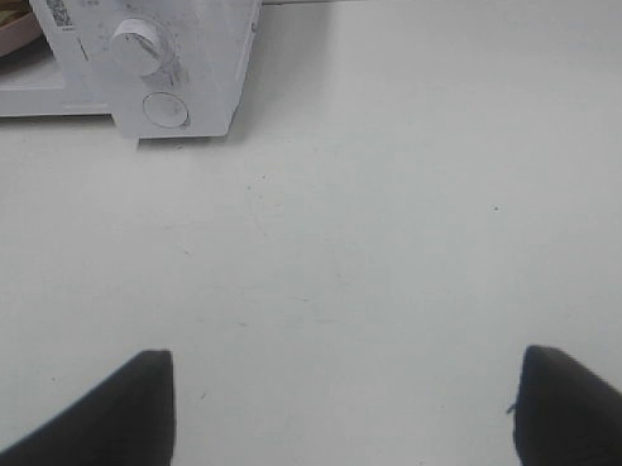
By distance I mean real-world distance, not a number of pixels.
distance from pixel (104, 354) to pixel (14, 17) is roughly 13.2 inches
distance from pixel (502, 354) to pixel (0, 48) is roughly 19.1 inches
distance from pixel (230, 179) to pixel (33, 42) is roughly 9.6 inches
